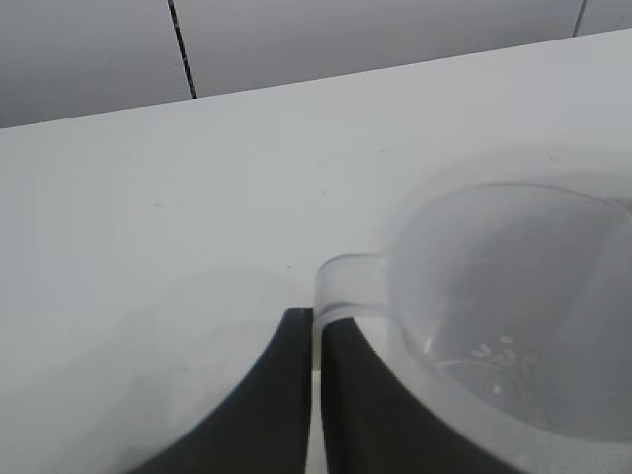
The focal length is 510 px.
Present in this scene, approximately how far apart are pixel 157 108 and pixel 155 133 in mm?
33

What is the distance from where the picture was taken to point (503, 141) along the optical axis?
0.333m

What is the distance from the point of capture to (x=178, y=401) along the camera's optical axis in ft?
0.700

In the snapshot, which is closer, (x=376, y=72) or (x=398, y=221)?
(x=398, y=221)

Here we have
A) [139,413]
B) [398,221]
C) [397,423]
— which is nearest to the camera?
[397,423]

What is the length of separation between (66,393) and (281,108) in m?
0.234

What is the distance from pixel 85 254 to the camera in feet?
0.901

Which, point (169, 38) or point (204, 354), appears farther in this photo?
point (169, 38)

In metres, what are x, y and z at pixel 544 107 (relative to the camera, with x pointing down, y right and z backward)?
(-0.082, 0.156, -0.361)

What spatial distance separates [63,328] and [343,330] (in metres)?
0.187

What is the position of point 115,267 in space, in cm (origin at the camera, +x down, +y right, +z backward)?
(2.3, -10.8, -26.8)

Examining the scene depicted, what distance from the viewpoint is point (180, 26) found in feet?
1.341

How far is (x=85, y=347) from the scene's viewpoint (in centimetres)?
23.4

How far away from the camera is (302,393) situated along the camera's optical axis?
0.271ft

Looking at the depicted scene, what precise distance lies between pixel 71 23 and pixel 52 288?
230 millimetres

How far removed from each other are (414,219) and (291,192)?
0.076 m

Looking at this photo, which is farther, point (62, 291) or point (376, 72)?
point (376, 72)

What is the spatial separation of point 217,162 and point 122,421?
17.0cm

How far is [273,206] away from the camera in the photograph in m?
0.297

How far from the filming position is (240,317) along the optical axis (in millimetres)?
242

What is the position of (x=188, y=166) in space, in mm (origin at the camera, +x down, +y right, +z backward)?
(-37, -86, -327)

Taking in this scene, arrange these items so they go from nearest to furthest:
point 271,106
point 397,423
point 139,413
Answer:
1. point 397,423
2. point 139,413
3. point 271,106

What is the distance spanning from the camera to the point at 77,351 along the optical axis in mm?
232
